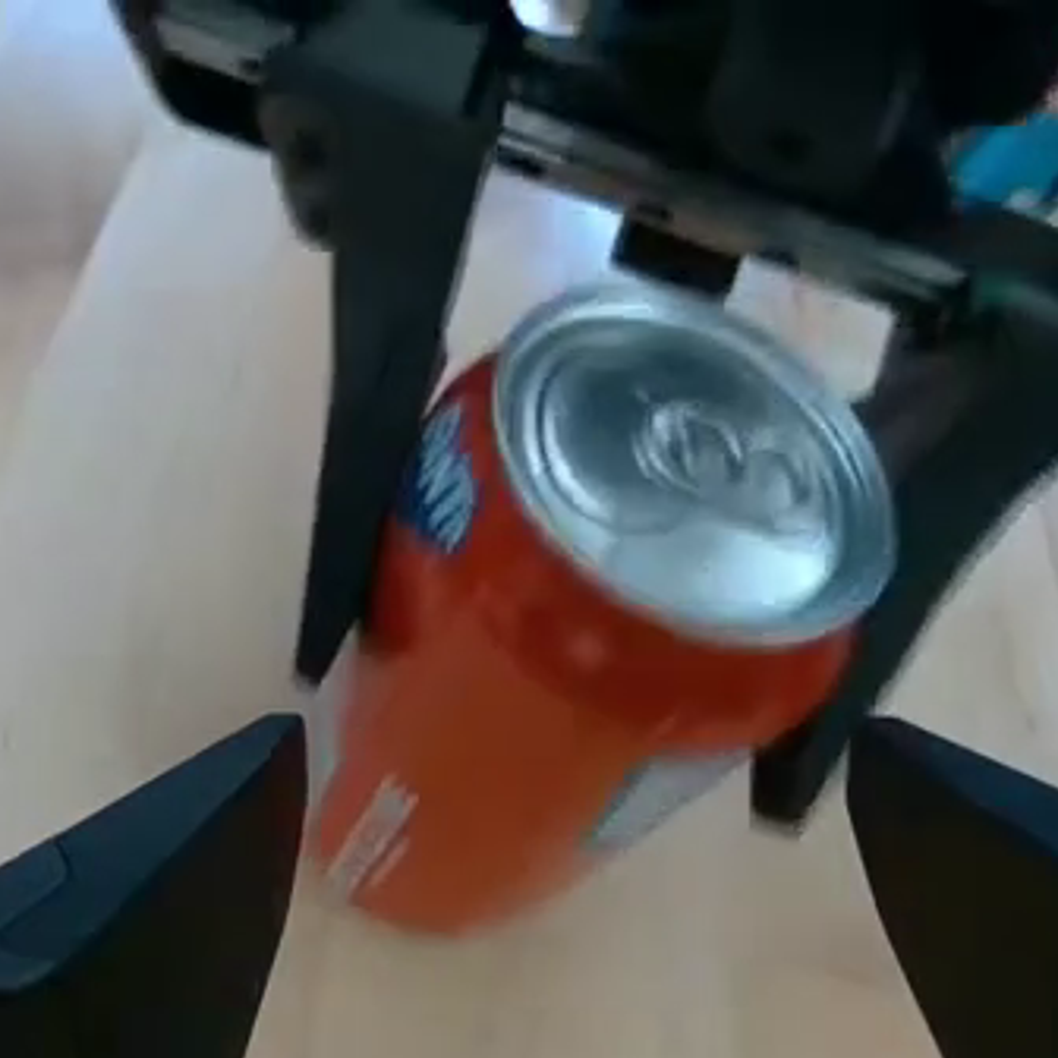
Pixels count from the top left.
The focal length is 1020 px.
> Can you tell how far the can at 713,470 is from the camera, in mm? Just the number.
124
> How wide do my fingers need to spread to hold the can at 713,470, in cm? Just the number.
5.5
